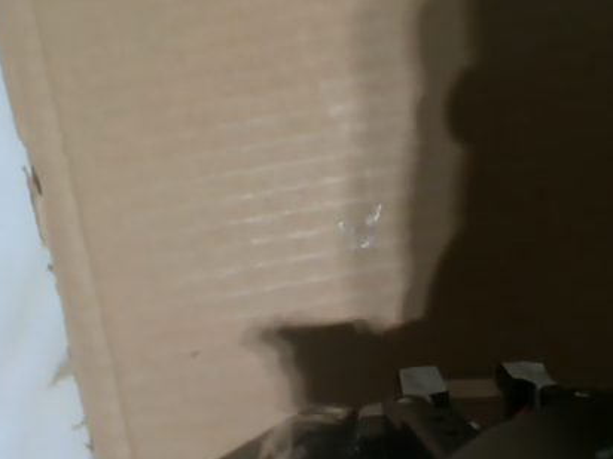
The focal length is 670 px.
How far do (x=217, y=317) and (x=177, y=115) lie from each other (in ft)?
0.23

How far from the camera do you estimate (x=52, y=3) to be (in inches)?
9.02

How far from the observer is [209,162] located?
8.97 inches

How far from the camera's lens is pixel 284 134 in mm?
225

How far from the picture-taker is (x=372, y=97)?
8.74 inches

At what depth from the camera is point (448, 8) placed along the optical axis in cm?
21.8

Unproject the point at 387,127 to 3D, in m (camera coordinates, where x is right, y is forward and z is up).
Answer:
(0.027, 0.222, 0.034)

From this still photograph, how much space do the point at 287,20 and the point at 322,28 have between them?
1.2 cm

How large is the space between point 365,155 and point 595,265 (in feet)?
0.28

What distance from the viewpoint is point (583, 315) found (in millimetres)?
221

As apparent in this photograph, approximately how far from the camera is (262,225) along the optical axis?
22.8 cm

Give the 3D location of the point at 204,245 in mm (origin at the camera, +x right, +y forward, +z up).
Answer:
(-34, 230, -6)

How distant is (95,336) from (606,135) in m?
0.18

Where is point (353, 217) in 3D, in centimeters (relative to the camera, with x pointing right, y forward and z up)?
(1.6, 22.5, 0.4)

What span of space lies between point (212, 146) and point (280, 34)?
43mm

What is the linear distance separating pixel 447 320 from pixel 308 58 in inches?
3.89

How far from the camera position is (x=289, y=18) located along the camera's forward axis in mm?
223

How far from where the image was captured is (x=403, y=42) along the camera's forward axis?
0.22 m
